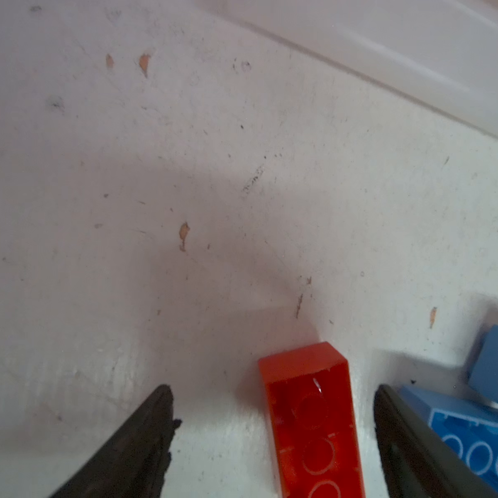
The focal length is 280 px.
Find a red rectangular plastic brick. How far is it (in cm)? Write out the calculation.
Location: (305, 376)
Edges: (273, 432), (354, 418)
Span in the image = sqrt((354 - 273)**2 + (432 - 418)**2) = 82 px
True span ~ 3.1 cm
Depth = focal length * true span / span in the image = 280 * 3.1 / 82 = 10.6 cm
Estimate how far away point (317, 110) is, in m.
0.122
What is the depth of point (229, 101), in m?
0.115
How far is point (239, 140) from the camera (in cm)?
11.6
